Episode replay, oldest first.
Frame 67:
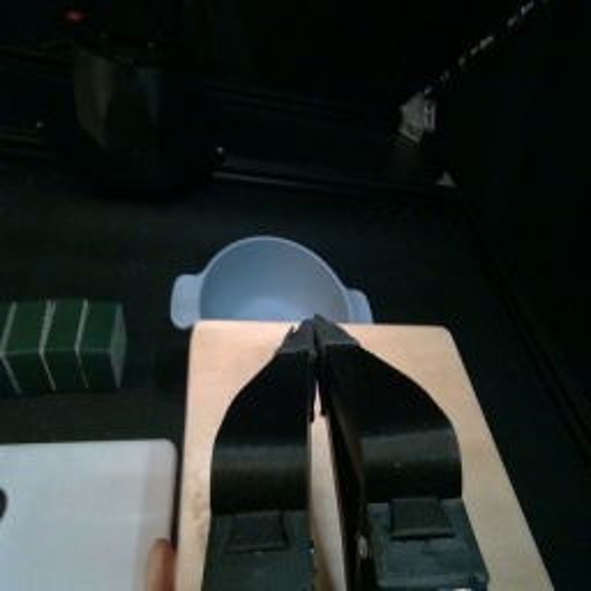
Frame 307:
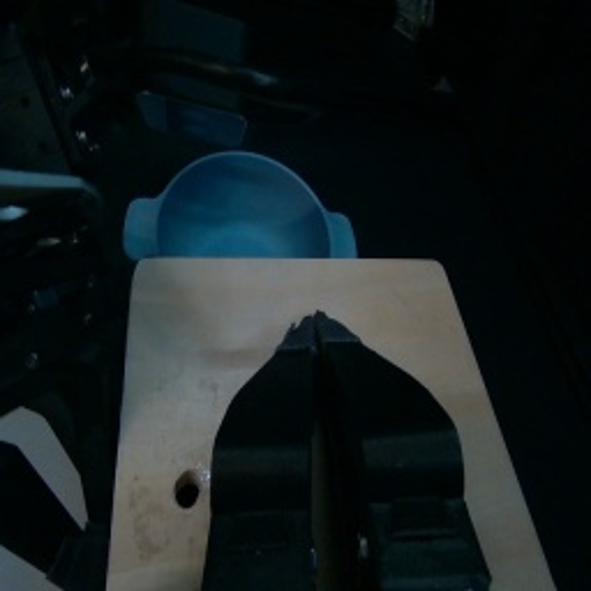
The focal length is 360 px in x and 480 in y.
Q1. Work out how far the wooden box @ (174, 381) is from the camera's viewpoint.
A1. 13 centimeters

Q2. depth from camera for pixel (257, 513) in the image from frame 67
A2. 7 centimeters

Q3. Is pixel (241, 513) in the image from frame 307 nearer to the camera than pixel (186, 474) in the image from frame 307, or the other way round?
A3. pixel (241, 513) in the image from frame 307

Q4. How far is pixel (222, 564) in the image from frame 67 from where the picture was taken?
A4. 7 centimeters

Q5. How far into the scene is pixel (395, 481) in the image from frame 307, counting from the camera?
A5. 7 centimeters

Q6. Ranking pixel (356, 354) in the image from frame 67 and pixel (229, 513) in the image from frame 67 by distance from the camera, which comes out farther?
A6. pixel (356, 354) in the image from frame 67

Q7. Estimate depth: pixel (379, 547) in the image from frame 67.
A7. 7 centimeters

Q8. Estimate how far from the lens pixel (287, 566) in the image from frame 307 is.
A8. 7 centimeters

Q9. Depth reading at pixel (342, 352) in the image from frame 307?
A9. 11 centimeters

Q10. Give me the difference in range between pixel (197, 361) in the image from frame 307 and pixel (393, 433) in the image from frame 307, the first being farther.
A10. 6 centimeters

